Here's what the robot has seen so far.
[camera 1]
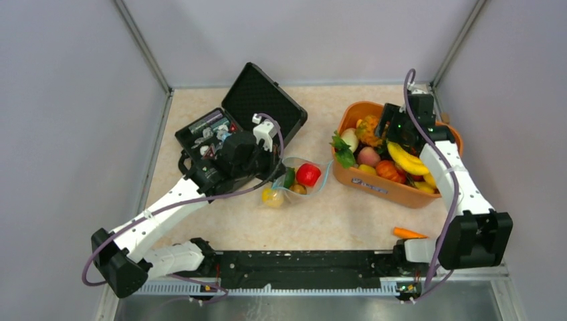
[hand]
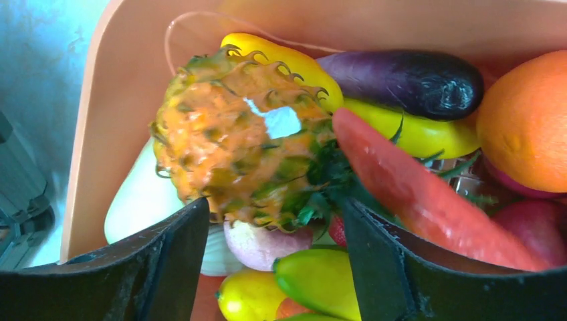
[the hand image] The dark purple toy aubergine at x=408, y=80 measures 41 millimetres across.
